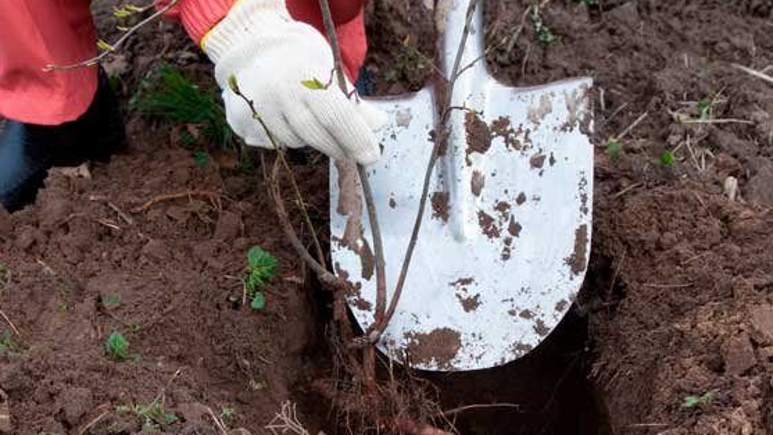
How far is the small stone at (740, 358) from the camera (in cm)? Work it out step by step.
Endpoints: (739, 334), (739, 376)
Physical span ≈ 7.4 cm
Span in the image = 376 - 334 = 42 px
Focal length ≈ 970 px
Depth = focal length · physical span / span in the image = 970 · 7.4 / 42 = 170.9 cm
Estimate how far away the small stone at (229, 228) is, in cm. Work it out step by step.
Endpoints: (228, 211), (228, 241)
Physical span ≈ 6.6 cm
Span in the image = 241 - 211 = 30 px
Depth = focal length · physical span / span in the image = 970 · 6.6 / 30 = 213.4 cm
